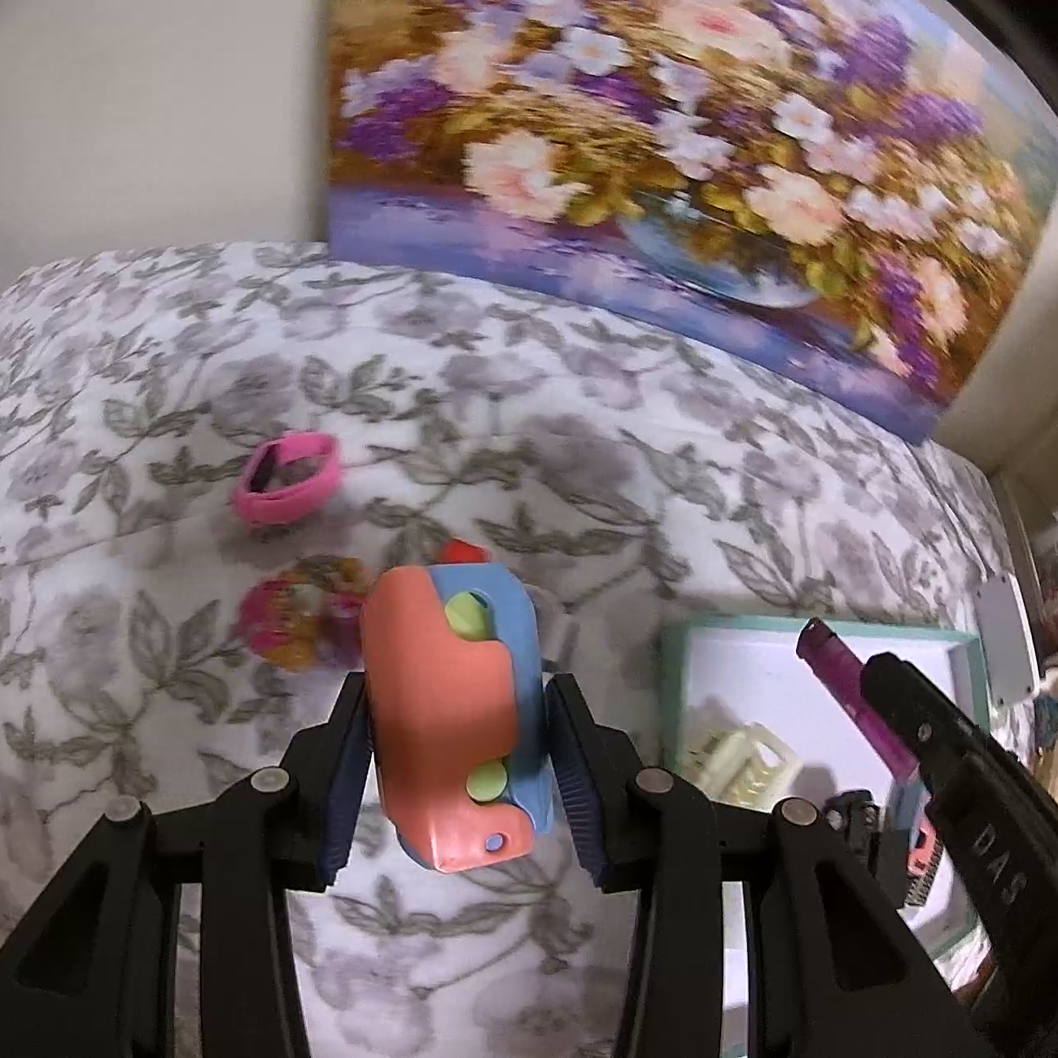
In the real world, how wide is the orange-and-blue plastic toy? approximately 3.8cm
Is the orange-and-blue plastic toy or the grey leaf-patterned cloth the nearer one? the orange-and-blue plastic toy
If you stretched a string from the grey leaf-patterned cloth near (93, 601) straight to the orange-and-blue plastic toy near (451, 648), how long would it be? approximately 23.1cm
